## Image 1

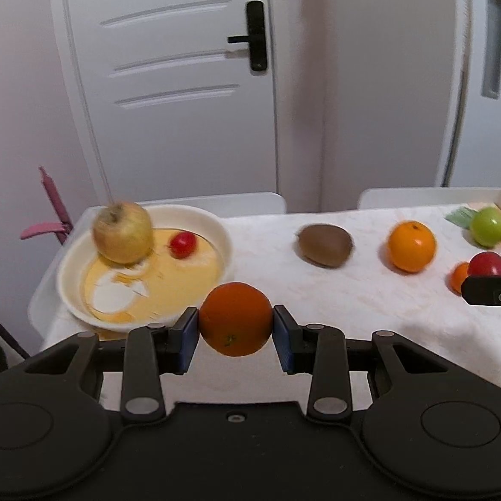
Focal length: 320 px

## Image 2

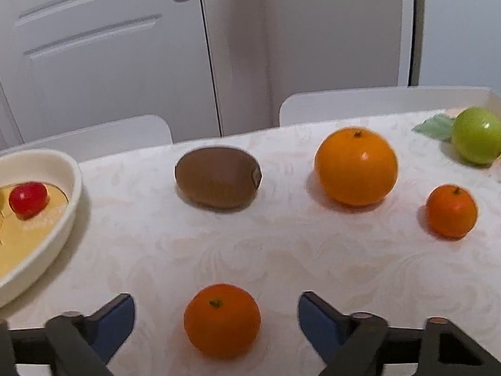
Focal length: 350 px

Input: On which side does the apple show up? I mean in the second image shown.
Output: right
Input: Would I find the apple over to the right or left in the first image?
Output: right
